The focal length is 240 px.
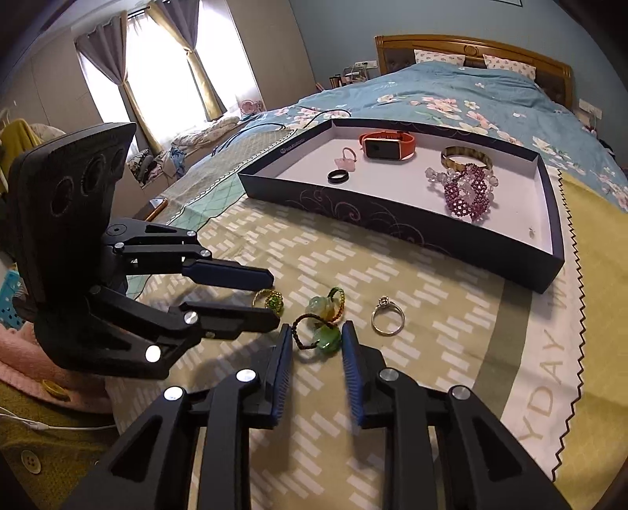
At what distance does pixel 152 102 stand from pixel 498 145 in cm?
259.7

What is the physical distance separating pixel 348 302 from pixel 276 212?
127 mm

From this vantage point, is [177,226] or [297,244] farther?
[177,226]

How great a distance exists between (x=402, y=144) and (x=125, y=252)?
0.895 feet

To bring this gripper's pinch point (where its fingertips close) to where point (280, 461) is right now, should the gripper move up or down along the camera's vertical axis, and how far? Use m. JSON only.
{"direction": "down", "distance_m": 0.055}

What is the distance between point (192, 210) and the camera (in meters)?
0.281

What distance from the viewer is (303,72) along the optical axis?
2072 millimetres

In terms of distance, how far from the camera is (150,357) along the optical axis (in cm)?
8.0

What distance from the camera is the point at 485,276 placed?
127 millimetres

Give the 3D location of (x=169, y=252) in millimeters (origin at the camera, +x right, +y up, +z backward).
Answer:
(-94, 13, -136)

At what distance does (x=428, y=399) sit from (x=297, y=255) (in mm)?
135

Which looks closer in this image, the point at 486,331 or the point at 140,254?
the point at 486,331

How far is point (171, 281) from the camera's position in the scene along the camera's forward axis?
198 millimetres

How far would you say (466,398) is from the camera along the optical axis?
6.1 cm

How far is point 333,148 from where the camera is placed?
0.300m

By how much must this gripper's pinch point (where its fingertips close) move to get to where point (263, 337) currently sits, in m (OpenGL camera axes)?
(-0.033, -0.004, -0.011)

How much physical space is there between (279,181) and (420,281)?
0.145 m

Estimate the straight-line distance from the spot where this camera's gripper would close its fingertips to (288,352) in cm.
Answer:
2.7

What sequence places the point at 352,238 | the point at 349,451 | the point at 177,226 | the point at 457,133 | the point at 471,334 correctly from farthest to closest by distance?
1. the point at 177,226
2. the point at 457,133
3. the point at 352,238
4. the point at 471,334
5. the point at 349,451

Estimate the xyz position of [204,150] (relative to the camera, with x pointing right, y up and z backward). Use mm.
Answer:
(-990, 1086, -1804)

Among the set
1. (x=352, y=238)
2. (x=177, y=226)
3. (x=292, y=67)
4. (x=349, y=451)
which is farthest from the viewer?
(x=292, y=67)

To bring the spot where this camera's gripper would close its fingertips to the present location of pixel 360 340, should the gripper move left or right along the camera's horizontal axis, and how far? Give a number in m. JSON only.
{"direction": "right", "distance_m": 0.024}

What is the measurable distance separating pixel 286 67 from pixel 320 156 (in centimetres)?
264.8

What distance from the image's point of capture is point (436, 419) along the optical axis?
63 mm

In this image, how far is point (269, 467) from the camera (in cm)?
8.8

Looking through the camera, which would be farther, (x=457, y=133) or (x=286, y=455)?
(x=457, y=133)

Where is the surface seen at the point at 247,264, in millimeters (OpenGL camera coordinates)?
(-54, 6, -188)
